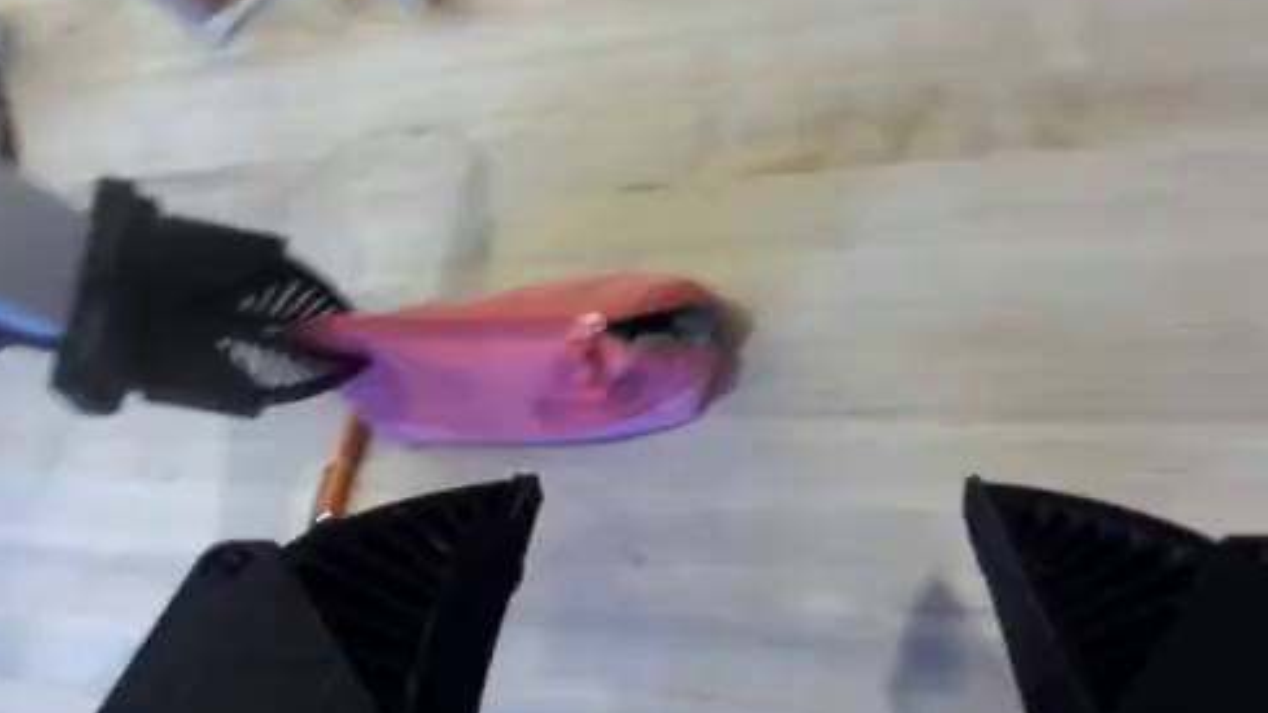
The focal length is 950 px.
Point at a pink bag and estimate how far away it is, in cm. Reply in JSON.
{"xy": [561, 361], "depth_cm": 43.0}
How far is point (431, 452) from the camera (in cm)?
54.4
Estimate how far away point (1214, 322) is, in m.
0.412
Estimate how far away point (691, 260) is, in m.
0.515
